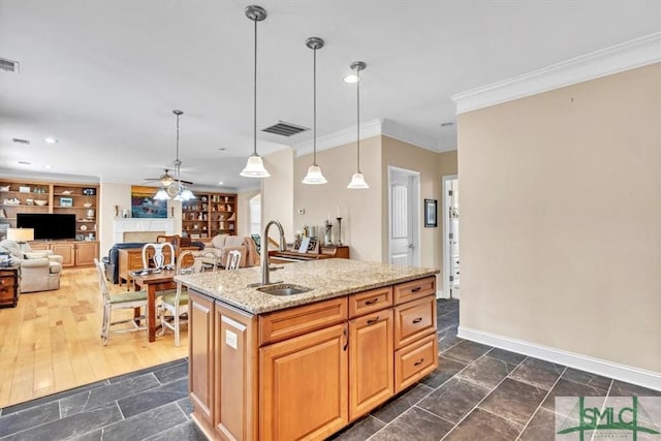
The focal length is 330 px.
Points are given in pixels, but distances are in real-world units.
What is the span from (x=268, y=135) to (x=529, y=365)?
439 cm

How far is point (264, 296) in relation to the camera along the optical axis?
1779mm

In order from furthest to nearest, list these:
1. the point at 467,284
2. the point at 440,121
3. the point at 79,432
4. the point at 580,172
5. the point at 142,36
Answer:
the point at 440,121 → the point at 467,284 → the point at 580,172 → the point at 142,36 → the point at 79,432

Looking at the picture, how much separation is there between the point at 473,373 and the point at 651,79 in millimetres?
2763

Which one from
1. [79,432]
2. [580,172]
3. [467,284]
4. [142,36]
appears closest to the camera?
[79,432]

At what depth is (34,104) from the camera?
12.3 ft

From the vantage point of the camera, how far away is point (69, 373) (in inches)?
113

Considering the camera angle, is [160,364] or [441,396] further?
[160,364]

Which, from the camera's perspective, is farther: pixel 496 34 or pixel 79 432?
pixel 496 34

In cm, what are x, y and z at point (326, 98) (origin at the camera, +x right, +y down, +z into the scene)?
(-4, -136, 367)

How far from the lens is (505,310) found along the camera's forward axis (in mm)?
3348

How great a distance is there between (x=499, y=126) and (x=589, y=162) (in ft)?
2.88

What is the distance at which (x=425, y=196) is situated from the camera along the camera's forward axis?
5.30 metres

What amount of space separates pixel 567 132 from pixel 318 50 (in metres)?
2.33

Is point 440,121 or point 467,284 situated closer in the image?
point 467,284

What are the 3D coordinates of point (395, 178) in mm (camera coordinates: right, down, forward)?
(988, -648, 5031)

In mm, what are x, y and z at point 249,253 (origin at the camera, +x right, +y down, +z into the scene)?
(-1776, 724, 7199)

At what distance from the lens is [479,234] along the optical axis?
3543mm

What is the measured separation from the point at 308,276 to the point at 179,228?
972 cm

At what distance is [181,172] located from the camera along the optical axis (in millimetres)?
8898

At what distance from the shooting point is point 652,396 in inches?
96.5

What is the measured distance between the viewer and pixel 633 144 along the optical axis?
2648 millimetres

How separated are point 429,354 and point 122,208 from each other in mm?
10103
